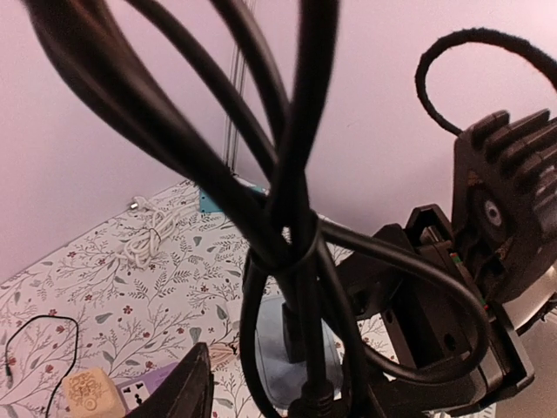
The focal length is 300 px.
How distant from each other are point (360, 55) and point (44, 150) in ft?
2.23

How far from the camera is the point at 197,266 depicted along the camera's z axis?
1.805 feet

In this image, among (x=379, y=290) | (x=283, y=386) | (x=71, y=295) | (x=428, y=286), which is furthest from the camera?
(x=71, y=295)

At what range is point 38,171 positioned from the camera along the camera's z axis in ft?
1.36

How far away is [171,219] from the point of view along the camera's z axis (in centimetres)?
64.1

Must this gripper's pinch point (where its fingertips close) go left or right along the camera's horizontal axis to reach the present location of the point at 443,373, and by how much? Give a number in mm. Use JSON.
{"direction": "right", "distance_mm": 58}

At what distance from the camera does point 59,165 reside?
1.480 ft

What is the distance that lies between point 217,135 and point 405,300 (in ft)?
2.58

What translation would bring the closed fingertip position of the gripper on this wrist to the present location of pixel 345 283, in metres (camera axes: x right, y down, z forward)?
(0.029, -0.019, 0.029)

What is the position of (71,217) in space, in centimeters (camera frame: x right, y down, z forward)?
(-42.2, 2.6, 51.5)

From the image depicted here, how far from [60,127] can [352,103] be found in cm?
62.6

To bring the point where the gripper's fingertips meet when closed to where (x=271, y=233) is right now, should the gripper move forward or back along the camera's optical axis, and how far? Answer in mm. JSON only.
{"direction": "back", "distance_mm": 36}

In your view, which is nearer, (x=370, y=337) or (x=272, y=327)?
(x=272, y=327)

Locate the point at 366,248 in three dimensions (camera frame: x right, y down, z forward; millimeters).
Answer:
(25, 12, 77)

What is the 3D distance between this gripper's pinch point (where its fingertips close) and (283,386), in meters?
0.01

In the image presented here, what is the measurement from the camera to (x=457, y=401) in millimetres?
75

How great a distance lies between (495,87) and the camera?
18.10 inches

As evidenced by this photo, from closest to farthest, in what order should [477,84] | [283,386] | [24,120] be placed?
[283,386] < [24,120] < [477,84]

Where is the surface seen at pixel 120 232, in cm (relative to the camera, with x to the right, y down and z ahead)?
(-33.7, 6.1, 58.3)

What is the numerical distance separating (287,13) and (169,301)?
2.304ft

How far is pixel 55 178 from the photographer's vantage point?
0.45 m

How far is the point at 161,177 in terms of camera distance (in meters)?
0.71

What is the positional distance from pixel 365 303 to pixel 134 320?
418 millimetres

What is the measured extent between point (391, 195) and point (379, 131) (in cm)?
16.5

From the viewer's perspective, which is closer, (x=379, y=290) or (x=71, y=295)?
(x=379, y=290)

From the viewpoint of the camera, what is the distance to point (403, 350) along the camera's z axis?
0.14 metres

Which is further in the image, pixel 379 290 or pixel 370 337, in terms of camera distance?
pixel 370 337
